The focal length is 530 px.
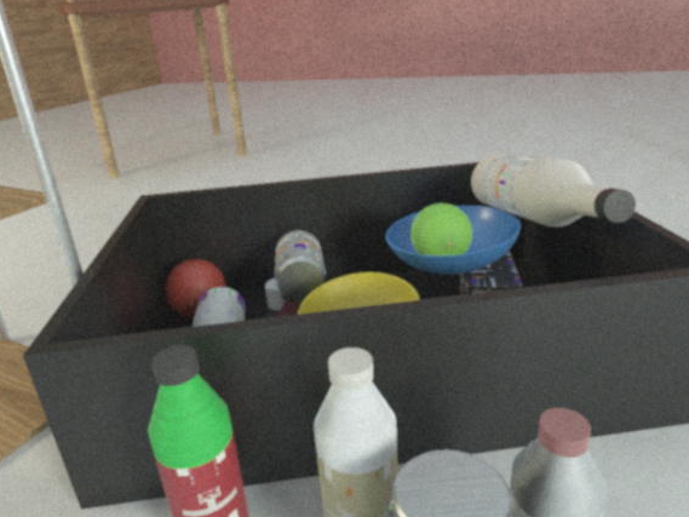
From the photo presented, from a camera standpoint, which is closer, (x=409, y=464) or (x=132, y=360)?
(x=409, y=464)

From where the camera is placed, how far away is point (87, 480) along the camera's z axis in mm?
473

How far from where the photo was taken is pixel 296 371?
1.476ft

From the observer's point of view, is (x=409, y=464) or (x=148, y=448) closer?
(x=409, y=464)

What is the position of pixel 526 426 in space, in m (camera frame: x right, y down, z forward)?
(0.173, 0.160, 0.509)

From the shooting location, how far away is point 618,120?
174.7 cm

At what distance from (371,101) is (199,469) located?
7.362 ft

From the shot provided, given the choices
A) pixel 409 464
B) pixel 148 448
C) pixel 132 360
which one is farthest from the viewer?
pixel 148 448

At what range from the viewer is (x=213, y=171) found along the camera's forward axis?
1.508 metres

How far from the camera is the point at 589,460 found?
0.342 meters

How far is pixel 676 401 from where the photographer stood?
51.8cm

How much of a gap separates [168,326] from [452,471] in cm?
53.5

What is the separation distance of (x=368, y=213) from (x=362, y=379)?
48.5 centimetres

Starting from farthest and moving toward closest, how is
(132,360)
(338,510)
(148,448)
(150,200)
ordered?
1. (150,200)
2. (148,448)
3. (132,360)
4. (338,510)

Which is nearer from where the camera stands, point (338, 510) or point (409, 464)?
point (409, 464)

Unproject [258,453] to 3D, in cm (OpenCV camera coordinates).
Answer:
(-7.8, 17.6, 48.3)

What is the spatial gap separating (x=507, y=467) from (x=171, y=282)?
0.485 metres

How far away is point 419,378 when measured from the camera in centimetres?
46.9

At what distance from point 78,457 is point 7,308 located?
50.0cm

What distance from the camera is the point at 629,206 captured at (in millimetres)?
482

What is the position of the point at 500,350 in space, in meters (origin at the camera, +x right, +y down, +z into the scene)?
(0.137, 0.080, 0.467)

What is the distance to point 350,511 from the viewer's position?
0.383 meters

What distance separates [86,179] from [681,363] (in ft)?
4.929
